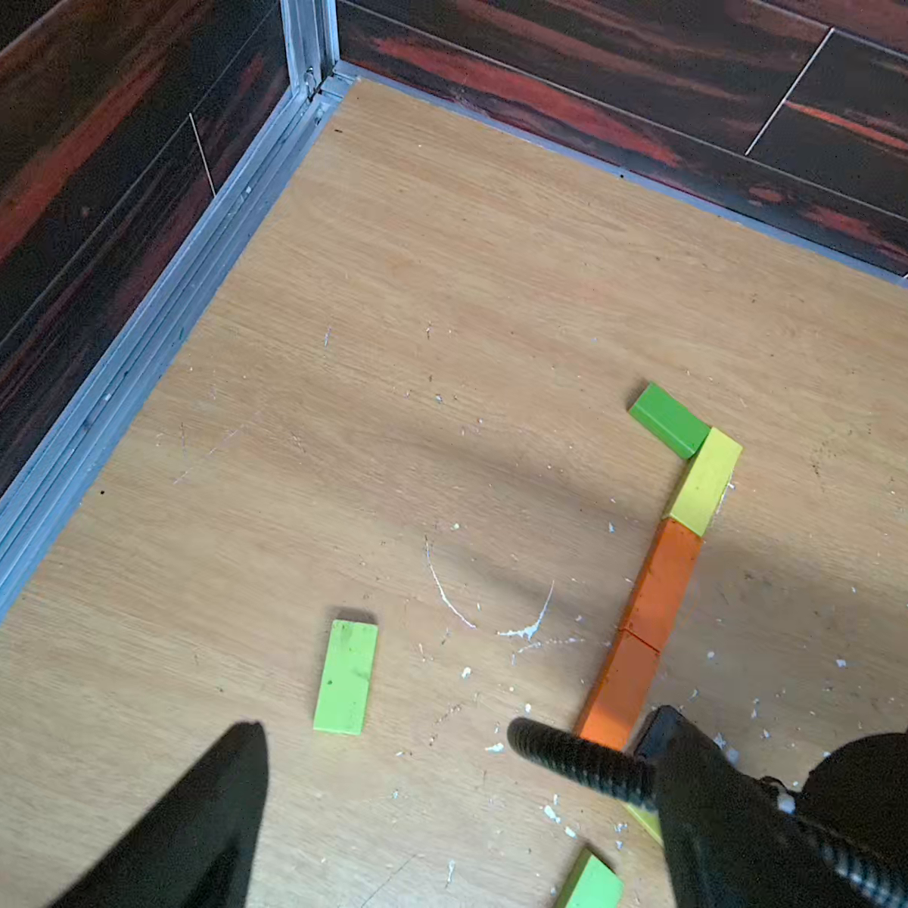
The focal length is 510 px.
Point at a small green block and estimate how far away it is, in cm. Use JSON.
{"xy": [657, 411], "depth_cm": 41.9}
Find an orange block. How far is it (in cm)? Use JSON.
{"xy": [668, 569], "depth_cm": 37.4}
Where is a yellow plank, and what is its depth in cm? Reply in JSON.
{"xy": [708, 471], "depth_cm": 40.7}
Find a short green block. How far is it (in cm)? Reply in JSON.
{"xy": [355, 638], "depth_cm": 32.7}
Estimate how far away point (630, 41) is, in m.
0.47
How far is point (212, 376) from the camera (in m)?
0.39
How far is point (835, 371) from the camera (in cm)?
47.6
